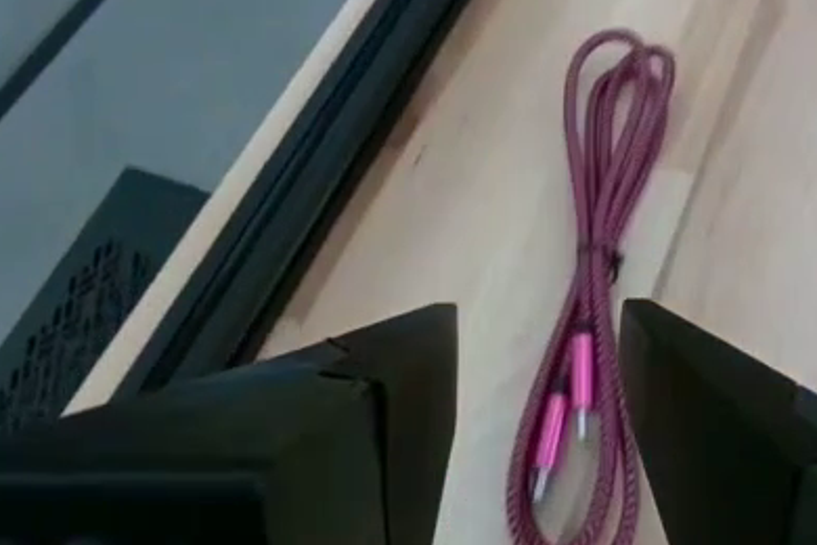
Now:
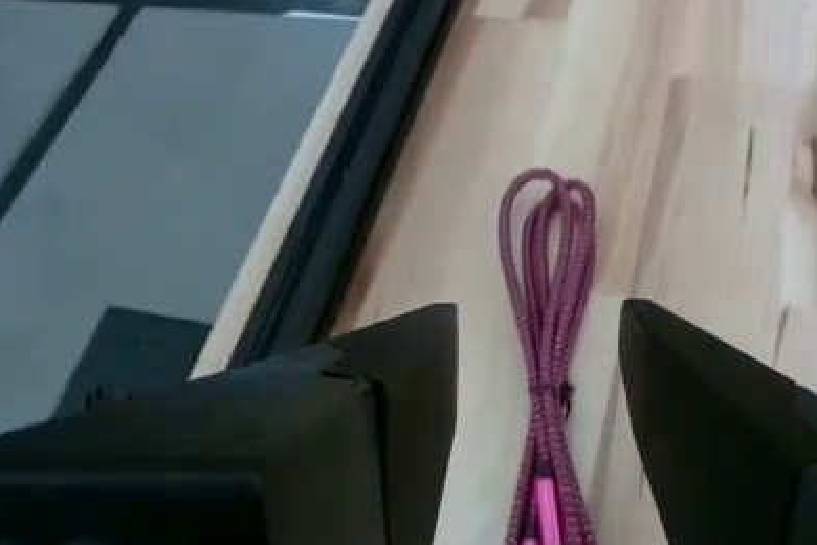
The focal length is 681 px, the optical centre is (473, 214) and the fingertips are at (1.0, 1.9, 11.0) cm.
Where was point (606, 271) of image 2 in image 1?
[674, 147]
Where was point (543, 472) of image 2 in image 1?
[581, 328]
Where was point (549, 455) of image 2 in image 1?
[591, 313]
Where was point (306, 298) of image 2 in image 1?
[339, 140]
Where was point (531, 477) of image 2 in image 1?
[566, 334]
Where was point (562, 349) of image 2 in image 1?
[617, 218]
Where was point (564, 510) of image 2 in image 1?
[599, 369]
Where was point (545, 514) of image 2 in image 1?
[578, 370]
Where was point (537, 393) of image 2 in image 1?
[586, 252]
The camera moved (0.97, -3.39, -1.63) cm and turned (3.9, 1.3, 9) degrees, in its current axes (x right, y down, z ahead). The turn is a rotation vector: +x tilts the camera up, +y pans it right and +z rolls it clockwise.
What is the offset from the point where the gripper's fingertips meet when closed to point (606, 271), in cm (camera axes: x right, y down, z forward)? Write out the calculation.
Same point in image 1: (674, 147)
Lens distortion: small
Without the rotation = (674, 147) rotated by (-3.9, -1.3, -9) degrees = (647, 165)
Disparity in y = 165 − 271 = -106 px
Pixels from centre = 165 − 214 = -49 px
Depth = (focal length × move down − pixels from centre × move ahead) ÷ disparity = (681 × (-3.39) − (-49) × (-1.63)) ÷ (-106) = (-2308.59 − 79.87) ÷ (-106) = -2388.46 ÷ (-106) = 22.5 cm
Right of the camera = (x − centre x) × depth ÷ focal length = (606 − 473) × 22.5 ÷ 681 = 4.4 cm
Down from the camera = (y − centre y) × depth ÷ focal length = (271 − 214) × 22.5 ÷ 681 = 1.9 cm
From the fingertips = (right, down, depth) − fingertips = (4.4, 1.9, 22.5) − (1.0, 1.9, 11.0) = (3.4, 0.0, 11.5) cm
Between the fingers? no
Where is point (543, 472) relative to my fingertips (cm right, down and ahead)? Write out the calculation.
Same point in image 1: (581, 328)
Lens distortion: small
Without the rotation = (581, 328) rotated by (-3.9, -1.3, -9) degrees = (587, 358)
Disparity in y = 358 − 472 = -114 px
Pixels from centre = 358 − 214 = 144 px
Depth = (focal length × move down − pixels from centre × move ahead) ÷ disparity = (681 × (-3.39) − 144 × (-1.63)) ÷ (-114) = (-2308.59 − (-234.72)) ÷ (-114) = -2073.87 ÷ (-114) = 18.2 cm
Right of the camera = (x − centre x) × depth ÷ focal length = (543 − 473) × 18.2 ÷ 681 = 1.9 cm
Down from the camera = (y − centre y) × depth ÷ focal length = (472 − 214) × 18.2 ÷ 681 = 6.9 cm
From the fingertips = (right, down, depth) − fingertips = (1.9, 6.9, 18.2) − (1.0, 1.9, 11.0) = (0.9, 5.0, 7.2) cm
Between the fingers? no
